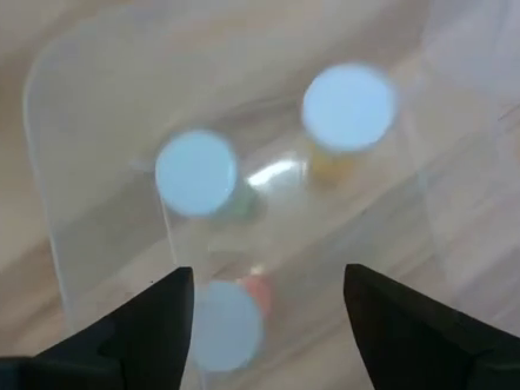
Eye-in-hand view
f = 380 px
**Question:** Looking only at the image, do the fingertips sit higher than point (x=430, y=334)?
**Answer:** Yes.

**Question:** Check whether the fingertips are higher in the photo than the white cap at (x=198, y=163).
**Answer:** No.

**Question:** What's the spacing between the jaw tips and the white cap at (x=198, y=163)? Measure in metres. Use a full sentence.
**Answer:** From the fingertips, the distance to the white cap at (x=198, y=163) comes to 0.040 m.

